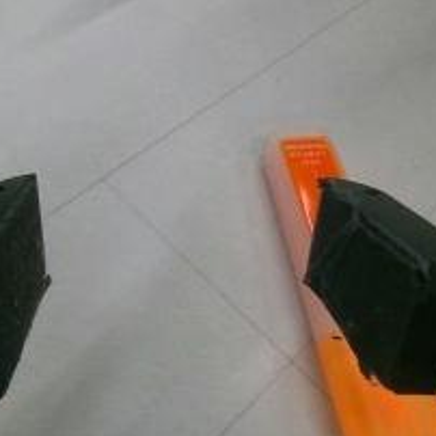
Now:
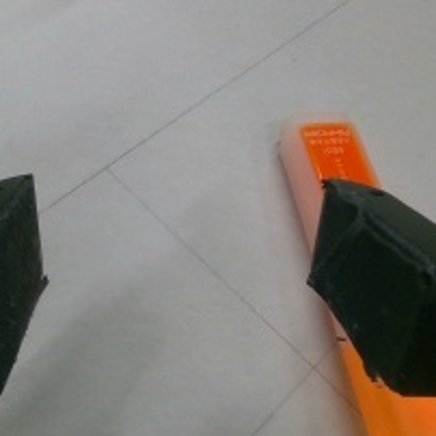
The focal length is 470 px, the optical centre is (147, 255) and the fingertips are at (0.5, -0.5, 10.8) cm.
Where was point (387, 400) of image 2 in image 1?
[356, 387]
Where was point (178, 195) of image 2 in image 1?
[168, 203]
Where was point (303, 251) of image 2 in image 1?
[283, 255]
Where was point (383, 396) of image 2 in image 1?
[362, 387]
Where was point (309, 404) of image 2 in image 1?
[286, 394]
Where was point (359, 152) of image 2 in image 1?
[335, 164]
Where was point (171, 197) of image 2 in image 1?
[162, 205]
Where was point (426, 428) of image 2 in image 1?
[387, 410]
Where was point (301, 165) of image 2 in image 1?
[282, 175]
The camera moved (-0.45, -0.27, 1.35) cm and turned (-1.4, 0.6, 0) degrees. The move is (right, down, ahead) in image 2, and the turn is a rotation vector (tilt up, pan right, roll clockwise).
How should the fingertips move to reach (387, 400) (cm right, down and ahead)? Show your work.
Match in image 1: (356, 387)
Lens distortion: small
Corrected for the turn = (356, 387) rotated by (1.4, -0.6, 0) degrees = (349, 374)
Disparity in x = 349 - 387 = -38 px
Pixels from centre = 349 - 147 = 202 px
Depth = (focal length · move right - pixels from centre · move ahead) / disparity = (470 · (-0.45) - 202 · 1.35) / (-38) = (-211.5 - 272.7) / (-38) = -484.2 / (-38) = 12.7 cm
Right of the camera = (x - centre x) · depth / focal length = (387 - 147) · 12.7 / 470 = 6.5 cm
Down from the camera = (y - centre y) · depth / focal length = (400 - 255) · 12.7 / 470 = 3.9 cm
From the fingertips = (right, down, depth) - fingertips = (6.5, 3.9, 12.7) - (0.5, -0.5, 10.8) = (6.0, 4.4, 1.9) cm
If I closed now, would that point be between the fingertips? no
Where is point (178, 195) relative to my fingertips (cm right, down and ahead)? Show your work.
Match in image 1: (168, 203)
Lens distortion: small
Corrected for the turn = (168, 203) rotated by (1.4, -0.6, 0) degrees = (163, 191)
Disparity in x = 163 - 178 = -15 px
Pixels from centre = 163 - 147 = 16 px
Depth = (focal length · move right - pixels from centre · move ahead) / disparity = (470 · (-0.45) - 16 · 1.35) / (-15) = (-211.5 - 21.6) / (-15) = -233.1 / (-15) = 15.5 cm
Right of the camera = (x - centre x) · depth / focal length = (178 - 147) · 15.5 / 470 = 1.0 cm
Down from the camera = (y - centre y) · depth / focal length = (195 - 255) · 15.5 / 470 = -2.0 cm
From the fingertips = (right, down, depth) - fingertips = (1.0, -2.0, 15.5) - (0.5, -0.5, 10.8) = (0.5, -1.5, 4.7) cm
If I closed now, would that point be between the fingertips? no
